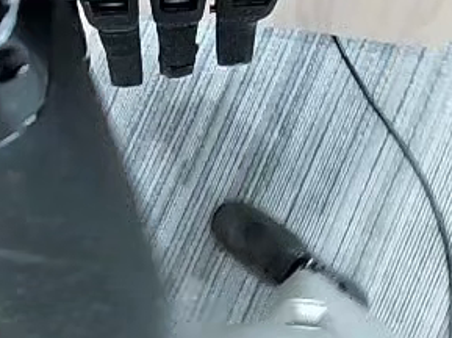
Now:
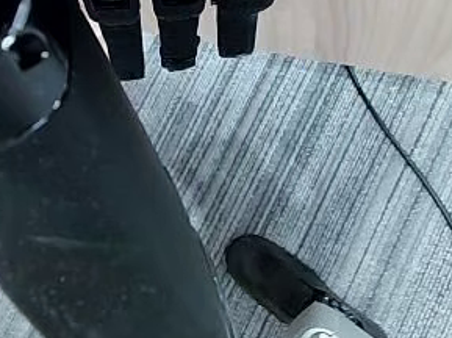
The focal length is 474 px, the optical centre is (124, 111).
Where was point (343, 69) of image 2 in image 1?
[327, 38]
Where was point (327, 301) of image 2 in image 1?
[313, 267]
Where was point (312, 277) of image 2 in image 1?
[298, 247]
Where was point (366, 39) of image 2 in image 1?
[350, 9]
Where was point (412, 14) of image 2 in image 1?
out of view
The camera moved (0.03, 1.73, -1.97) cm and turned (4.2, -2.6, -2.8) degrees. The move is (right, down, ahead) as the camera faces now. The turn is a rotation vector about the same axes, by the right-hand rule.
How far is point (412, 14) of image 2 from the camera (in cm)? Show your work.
Same point in image 1: out of view, so can't triangulate
Estimated depth ≈ 40.4 cm
